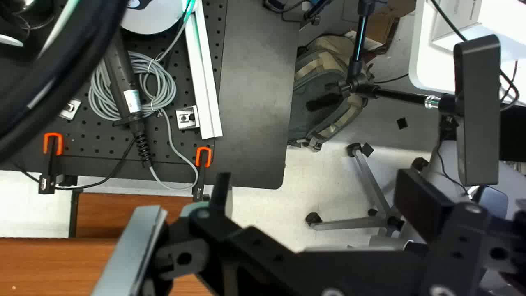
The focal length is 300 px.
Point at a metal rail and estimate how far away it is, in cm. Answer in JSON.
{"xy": [202, 74], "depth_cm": 53.8}
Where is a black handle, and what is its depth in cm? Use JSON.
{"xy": [122, 75], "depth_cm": 49.0}
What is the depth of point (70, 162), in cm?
51.6
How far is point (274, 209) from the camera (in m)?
1.413
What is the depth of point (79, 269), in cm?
52.6
